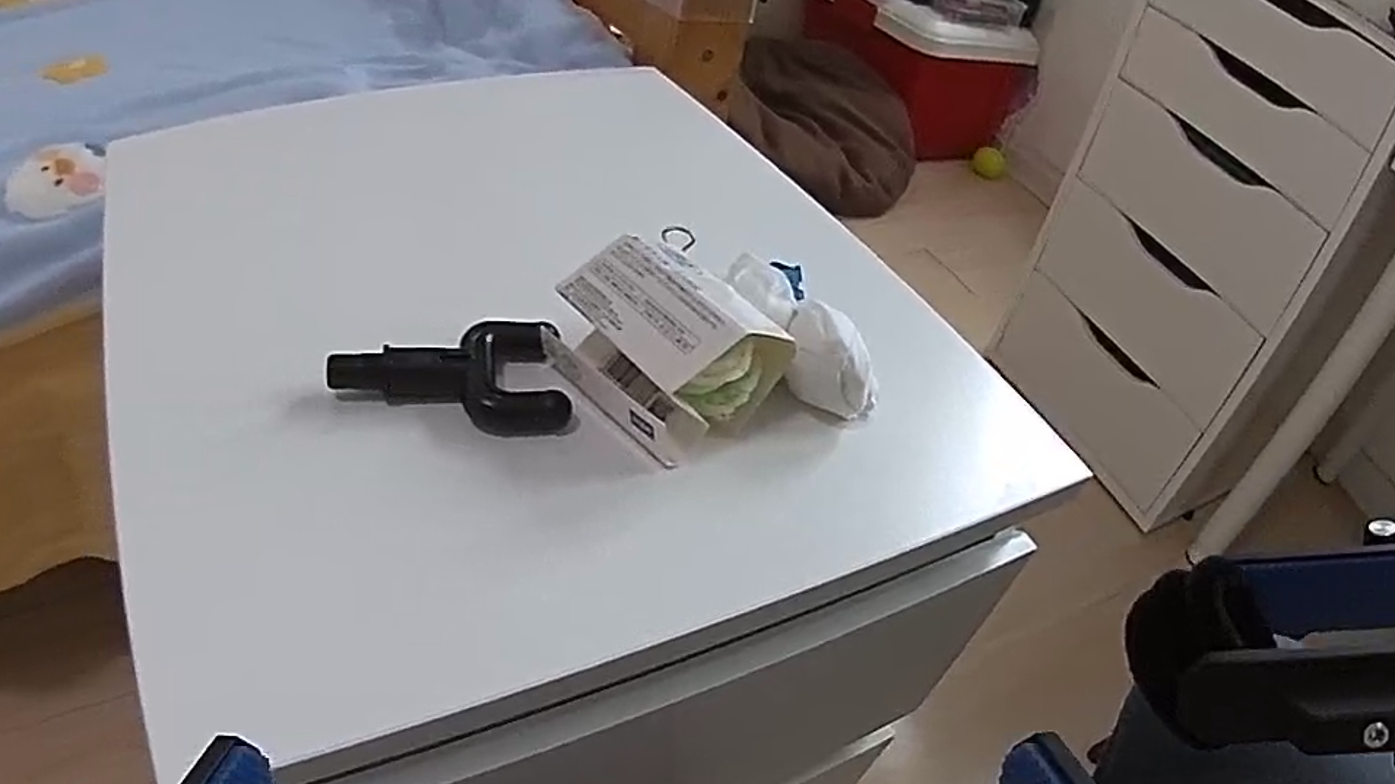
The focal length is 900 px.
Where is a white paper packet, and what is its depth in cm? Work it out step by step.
Location: (647, 333)
Endpoints: (574, 271), (748, 418)
Apparent size = √((748 − 574)² + (418 − 271)²) = 228 px
True size ≈ 7.9 cm
Distance = focal length × true size / apparent size = 900 × 7.9 / 228 = 31.2 cm
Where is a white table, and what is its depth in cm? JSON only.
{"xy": [393, 537], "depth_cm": 26.5}
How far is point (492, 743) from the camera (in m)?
0.272
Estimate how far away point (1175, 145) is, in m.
0.836
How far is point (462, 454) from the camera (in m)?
0.292
